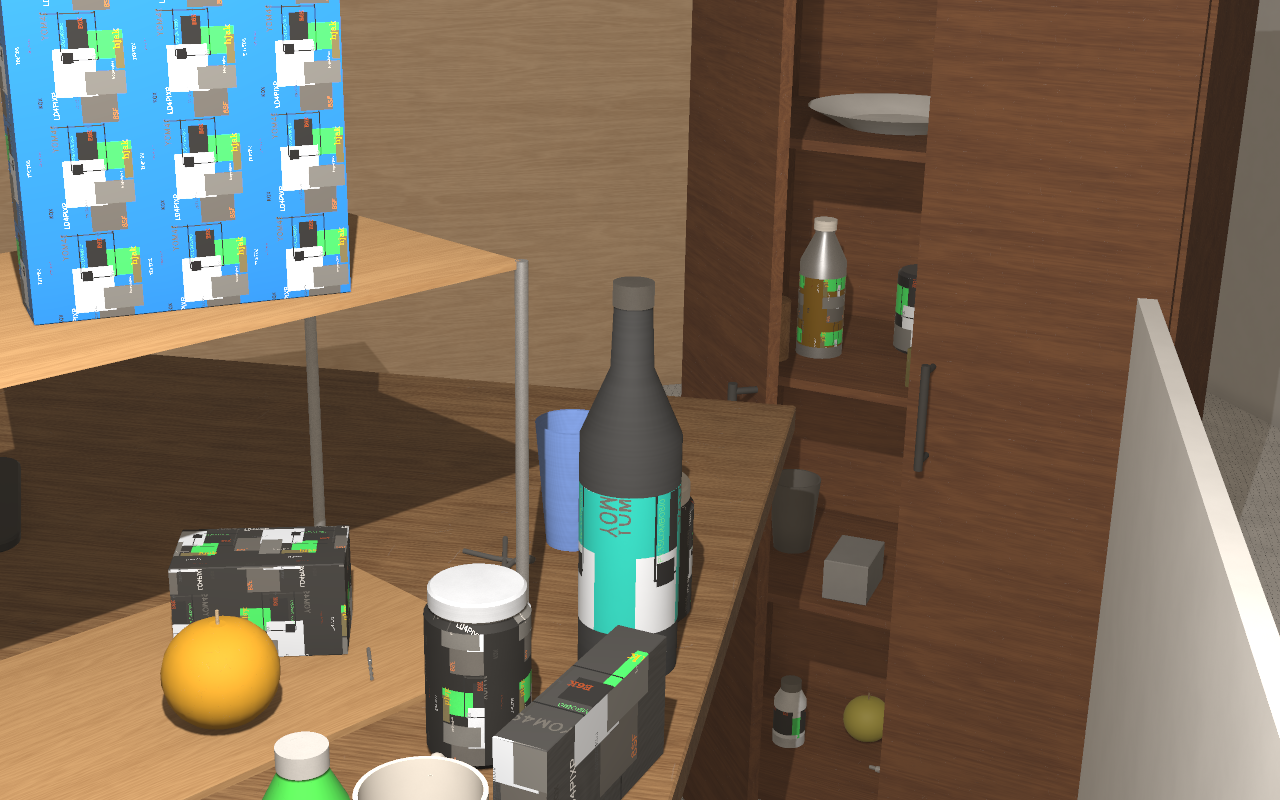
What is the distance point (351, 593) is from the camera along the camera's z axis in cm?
134.8

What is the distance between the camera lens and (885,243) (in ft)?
7.846

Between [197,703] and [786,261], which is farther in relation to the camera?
[786,261]

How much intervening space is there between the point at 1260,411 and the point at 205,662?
3.290m

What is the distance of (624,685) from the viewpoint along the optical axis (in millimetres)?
1093

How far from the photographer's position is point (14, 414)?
1797 millimetres

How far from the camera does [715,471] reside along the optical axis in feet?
5.513

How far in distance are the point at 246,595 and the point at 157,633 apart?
103 millimetres

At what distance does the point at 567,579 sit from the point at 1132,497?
60.3 cm

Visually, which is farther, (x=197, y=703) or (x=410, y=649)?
(x=410, y=649)

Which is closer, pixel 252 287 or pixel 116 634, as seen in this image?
pixel 252 287

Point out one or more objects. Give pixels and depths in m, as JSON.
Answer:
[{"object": "jar", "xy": [475, 659], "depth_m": 1.118}, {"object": "box", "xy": [588, 725], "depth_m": 1.051}]

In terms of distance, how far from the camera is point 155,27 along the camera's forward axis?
1010 millimetres

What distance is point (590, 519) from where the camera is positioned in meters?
1.238

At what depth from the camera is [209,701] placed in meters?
1.146

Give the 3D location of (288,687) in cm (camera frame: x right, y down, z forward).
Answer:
(-25.8, 21.1, 124.2)

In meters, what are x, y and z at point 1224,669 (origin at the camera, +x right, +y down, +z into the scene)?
(0.382, 0.176, 1.108)

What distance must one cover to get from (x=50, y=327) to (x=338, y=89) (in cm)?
23.0
